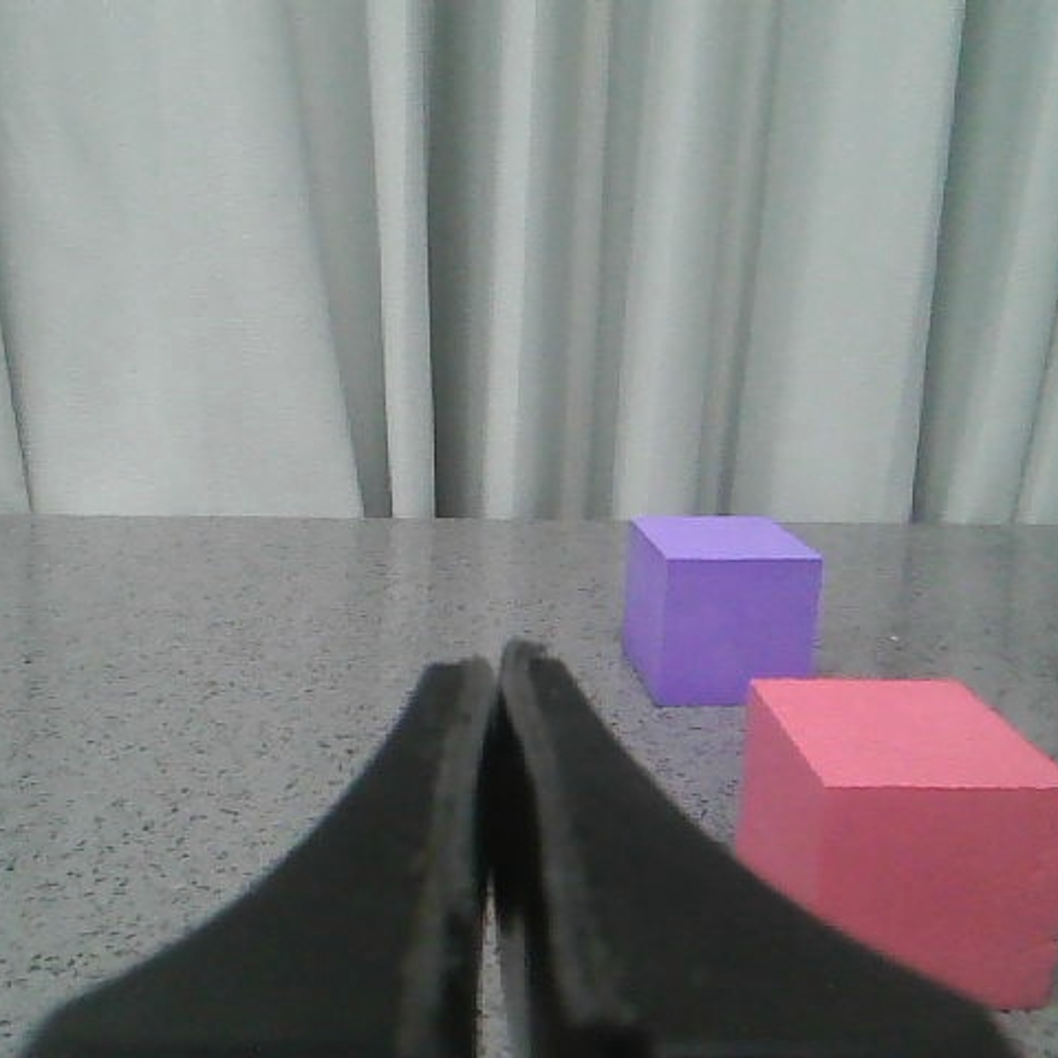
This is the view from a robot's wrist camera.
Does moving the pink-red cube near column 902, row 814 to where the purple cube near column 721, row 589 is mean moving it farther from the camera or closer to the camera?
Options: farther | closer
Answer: farther
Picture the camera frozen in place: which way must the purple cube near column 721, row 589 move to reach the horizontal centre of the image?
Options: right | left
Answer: left
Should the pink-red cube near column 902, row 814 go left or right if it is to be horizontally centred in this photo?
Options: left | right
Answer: left
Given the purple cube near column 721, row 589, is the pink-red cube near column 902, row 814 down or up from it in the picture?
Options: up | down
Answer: down
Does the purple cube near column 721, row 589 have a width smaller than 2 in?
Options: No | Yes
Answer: No
